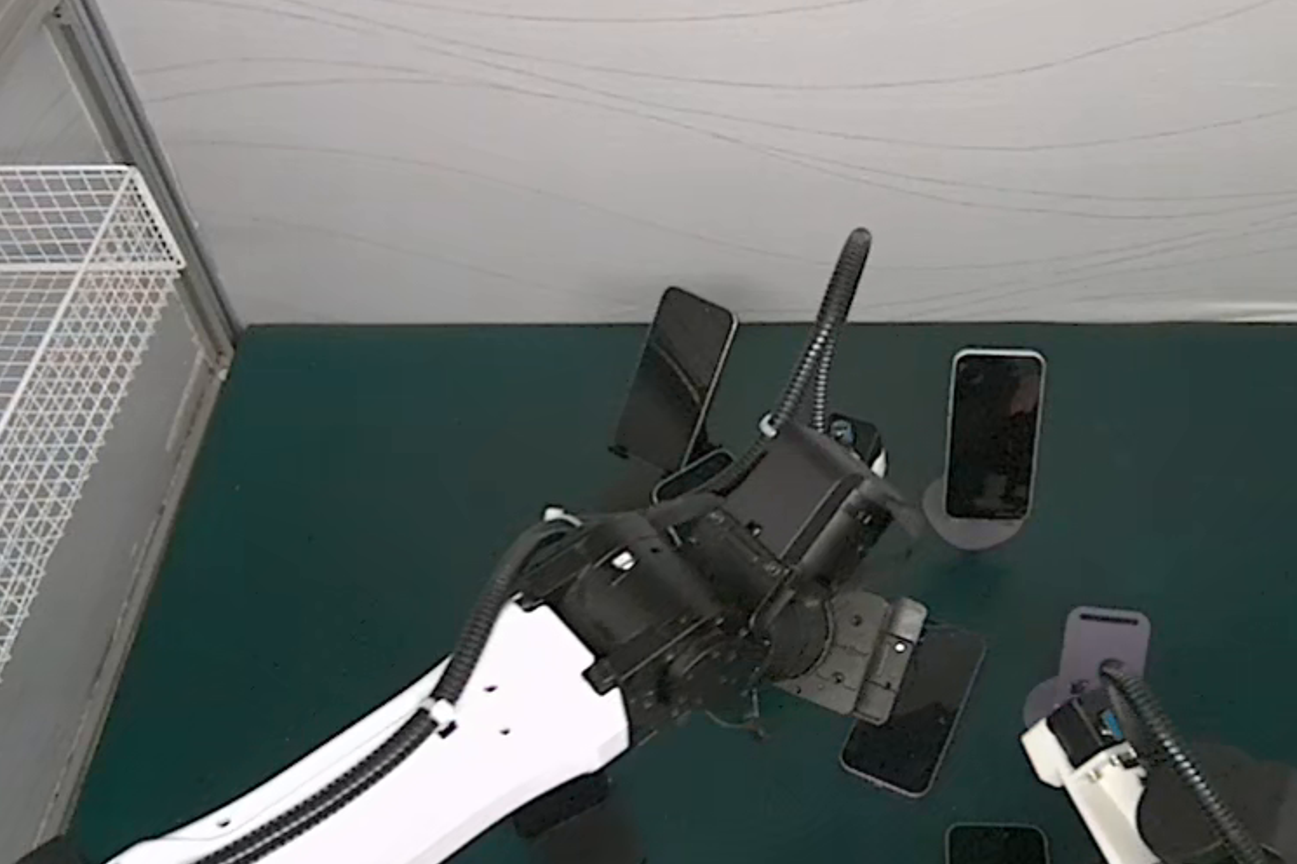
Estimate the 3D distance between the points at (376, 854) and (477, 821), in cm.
4.4
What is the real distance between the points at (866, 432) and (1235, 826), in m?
0.271
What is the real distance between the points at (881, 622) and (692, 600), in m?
0.178
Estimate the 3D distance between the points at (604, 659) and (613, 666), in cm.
0.5
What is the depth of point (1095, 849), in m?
0.623
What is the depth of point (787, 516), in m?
0.549
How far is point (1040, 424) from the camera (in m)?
1.015
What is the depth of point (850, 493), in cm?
55.5
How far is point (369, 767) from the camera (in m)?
0.445
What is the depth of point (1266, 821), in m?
0.504
